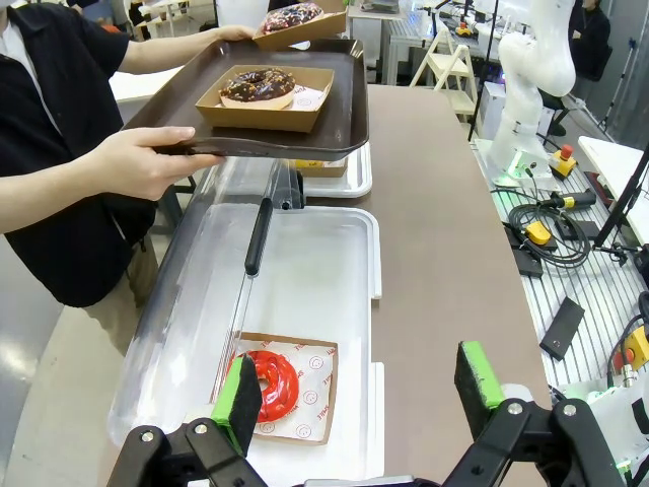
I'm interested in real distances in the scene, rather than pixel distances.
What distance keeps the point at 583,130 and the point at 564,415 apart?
380.3cm

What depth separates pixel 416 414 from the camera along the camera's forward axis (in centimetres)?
41.5

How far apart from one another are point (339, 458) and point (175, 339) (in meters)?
0.269

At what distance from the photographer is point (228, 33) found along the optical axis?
602mm

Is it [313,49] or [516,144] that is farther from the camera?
[516,144]

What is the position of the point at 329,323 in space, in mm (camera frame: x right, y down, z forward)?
(7, 102, 499)

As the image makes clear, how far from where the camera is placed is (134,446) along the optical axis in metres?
0.083

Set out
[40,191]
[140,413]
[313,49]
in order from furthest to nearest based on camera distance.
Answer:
1. [313,49]
2. [140,413]
3. [40,191]

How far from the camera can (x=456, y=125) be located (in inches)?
34.54

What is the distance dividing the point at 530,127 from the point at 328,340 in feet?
2.641

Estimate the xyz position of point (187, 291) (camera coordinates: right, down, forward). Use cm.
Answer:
(-20.7, 6.5, 52.7)

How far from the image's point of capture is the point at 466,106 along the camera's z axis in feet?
6.335

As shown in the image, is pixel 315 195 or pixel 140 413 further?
pixel 315 195

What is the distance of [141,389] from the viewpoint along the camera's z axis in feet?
1.351

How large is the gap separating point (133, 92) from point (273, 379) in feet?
3.848

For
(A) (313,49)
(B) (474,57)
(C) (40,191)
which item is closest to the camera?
(C) (40,191)

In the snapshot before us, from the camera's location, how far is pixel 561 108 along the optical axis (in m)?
1.962

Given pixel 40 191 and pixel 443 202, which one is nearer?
pixel 40 191

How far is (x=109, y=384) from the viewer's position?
129.3 centimetres

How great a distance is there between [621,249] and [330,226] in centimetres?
72.7

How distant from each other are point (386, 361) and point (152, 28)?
165.82 inches

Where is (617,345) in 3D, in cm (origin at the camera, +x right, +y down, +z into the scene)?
(58.9, 19.4, 55.1)

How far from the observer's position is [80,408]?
1203 mm
